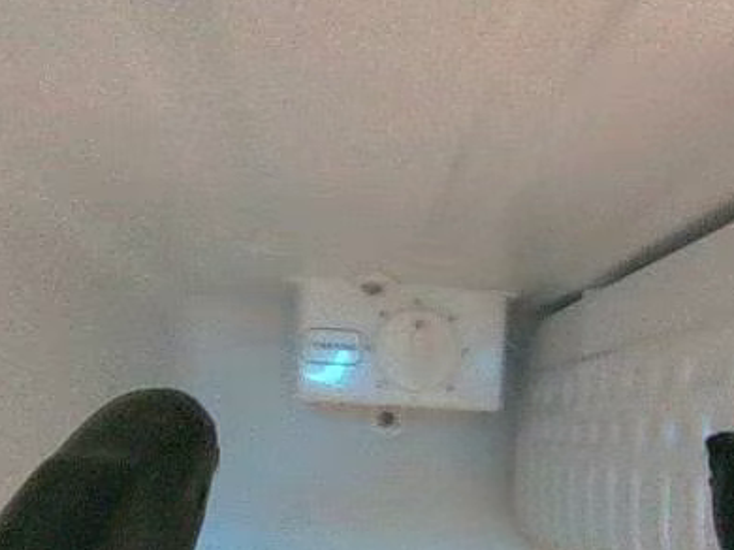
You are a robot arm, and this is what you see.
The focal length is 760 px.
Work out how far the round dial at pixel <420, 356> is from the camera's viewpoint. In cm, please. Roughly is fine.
approx. 28 cm

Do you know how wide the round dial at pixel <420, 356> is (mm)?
approx. 30 mm

